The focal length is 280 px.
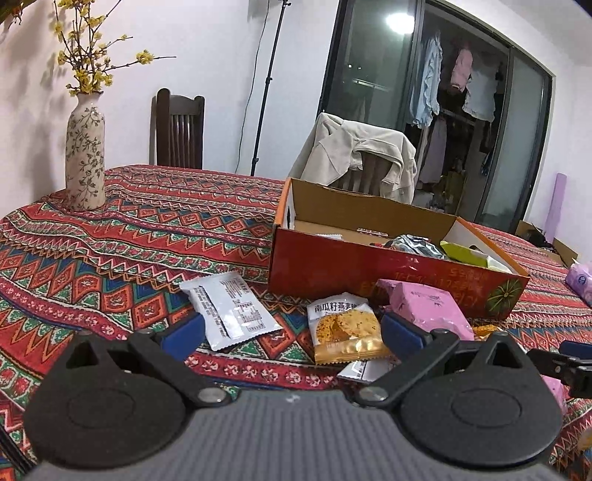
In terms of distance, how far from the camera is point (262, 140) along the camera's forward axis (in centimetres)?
177.2

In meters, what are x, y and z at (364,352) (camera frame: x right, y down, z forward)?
(0.052, 0.078, 0.189)

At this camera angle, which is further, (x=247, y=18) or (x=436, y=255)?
(x=247, y=18)

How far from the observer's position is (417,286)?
8.85 inches

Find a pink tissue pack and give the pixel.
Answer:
[581,278]

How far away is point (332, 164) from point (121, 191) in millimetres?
938

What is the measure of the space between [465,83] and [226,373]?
3.133m

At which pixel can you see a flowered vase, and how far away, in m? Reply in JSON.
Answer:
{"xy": [85, 155], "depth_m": 0.320}

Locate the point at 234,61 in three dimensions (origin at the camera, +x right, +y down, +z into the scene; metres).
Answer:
(-0.336, -1.035, 1.273)

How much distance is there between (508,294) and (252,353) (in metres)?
0.310

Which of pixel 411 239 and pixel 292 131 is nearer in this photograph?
pixel 411 239

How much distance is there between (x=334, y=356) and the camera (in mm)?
188

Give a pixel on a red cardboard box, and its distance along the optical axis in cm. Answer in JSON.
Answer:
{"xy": [389, 274], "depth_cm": 25.4}

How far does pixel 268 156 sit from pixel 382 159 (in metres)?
0.884

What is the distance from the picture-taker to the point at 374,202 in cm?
45.6

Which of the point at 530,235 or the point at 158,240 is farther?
the point at 530,235

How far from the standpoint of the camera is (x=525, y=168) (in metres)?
1.986

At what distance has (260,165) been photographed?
184.3 cm

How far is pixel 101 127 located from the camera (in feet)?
1.077

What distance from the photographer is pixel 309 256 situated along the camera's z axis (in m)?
0.250
